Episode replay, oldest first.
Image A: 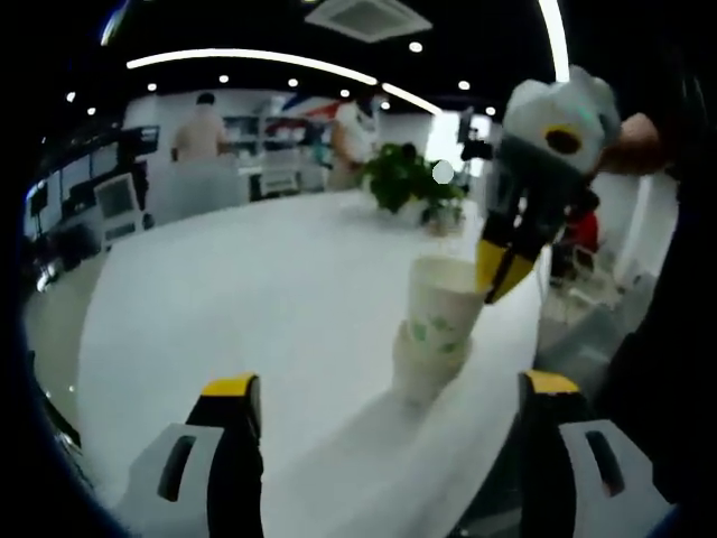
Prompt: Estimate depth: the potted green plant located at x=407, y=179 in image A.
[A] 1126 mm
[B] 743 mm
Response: B

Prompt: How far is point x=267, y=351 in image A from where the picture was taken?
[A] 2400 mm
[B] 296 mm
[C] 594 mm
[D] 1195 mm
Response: B

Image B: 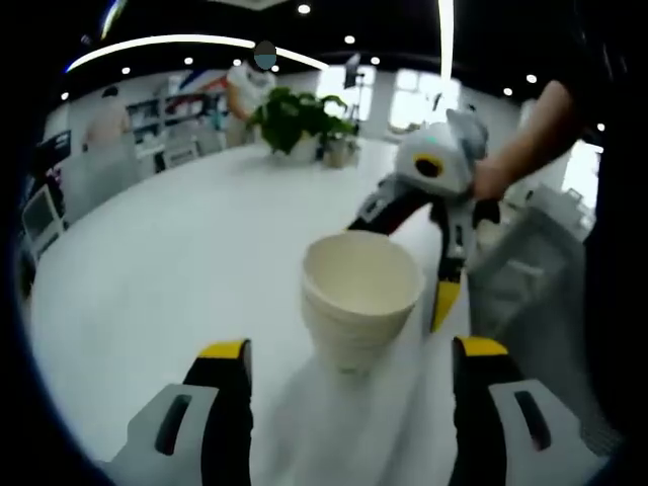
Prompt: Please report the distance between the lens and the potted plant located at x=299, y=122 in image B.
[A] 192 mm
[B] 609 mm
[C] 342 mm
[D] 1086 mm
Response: B

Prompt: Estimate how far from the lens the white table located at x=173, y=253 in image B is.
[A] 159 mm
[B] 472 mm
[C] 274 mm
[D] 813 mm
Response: C

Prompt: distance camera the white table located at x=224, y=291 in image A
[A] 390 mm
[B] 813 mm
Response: A

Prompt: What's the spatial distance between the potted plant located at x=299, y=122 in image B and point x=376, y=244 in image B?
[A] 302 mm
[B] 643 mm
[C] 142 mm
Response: B

